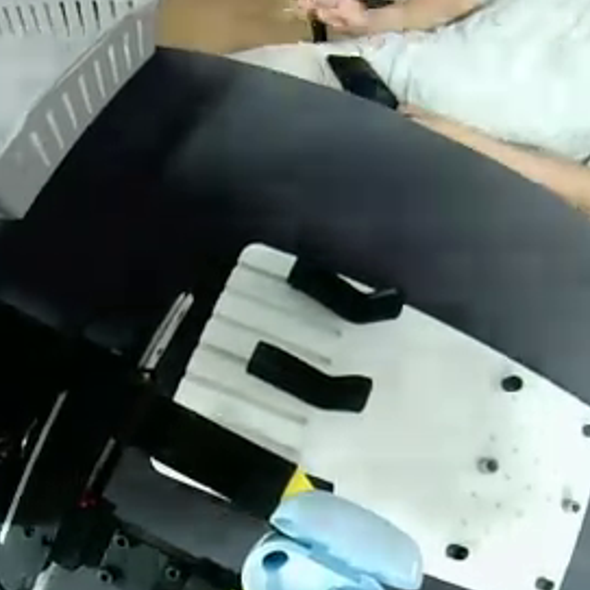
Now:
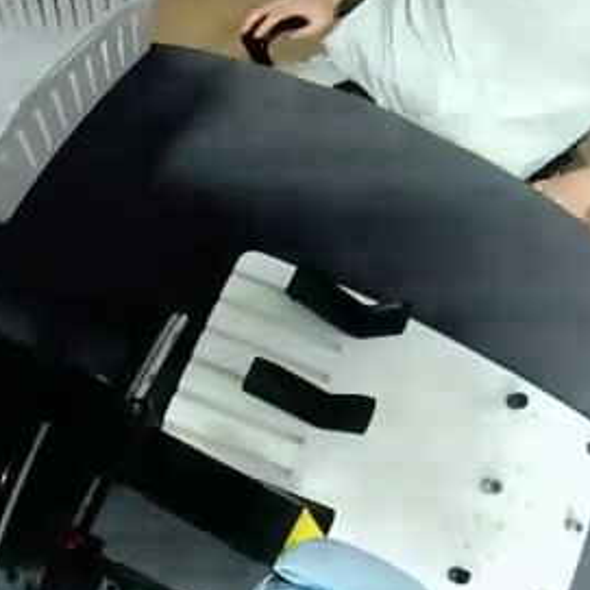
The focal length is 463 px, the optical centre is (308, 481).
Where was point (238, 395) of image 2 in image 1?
[243, 377]
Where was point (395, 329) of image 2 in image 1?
[390, 315]
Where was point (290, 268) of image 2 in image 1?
[291, 259]
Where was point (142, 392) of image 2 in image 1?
[152, 364]
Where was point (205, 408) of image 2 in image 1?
[212, 390]
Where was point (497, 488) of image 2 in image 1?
[493, 468]
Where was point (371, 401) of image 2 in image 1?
[367, 381]
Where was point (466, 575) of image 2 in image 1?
[464, 552]
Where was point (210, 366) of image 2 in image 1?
[216, 351]
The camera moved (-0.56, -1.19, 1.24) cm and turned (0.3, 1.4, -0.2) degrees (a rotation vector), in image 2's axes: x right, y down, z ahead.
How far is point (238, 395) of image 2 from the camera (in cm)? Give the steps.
In image 1: (243, 377)
Lens distortion: small
With the camera's turn undone = (243, 377) rotated by (-0.3, -1.4, 0.2) degrees = (232, 379)
Shift in y = 379 - 395 = -16 px
Pixels from centre = 379 - 481 = -102 px
Depth = (focal length * move down - pixels from centre * move ahead) / shift = (463 * (-1.19) - (-102) * 1.24) / (-16) = (-550.97 - (-126.48)) / (-16) = -424.49 / (-16) = 26.5 cm
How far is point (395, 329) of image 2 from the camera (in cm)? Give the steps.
In image 1: (390, 315)
Lens distortion: too large to triangulate
Depth ~ 23.7 cm
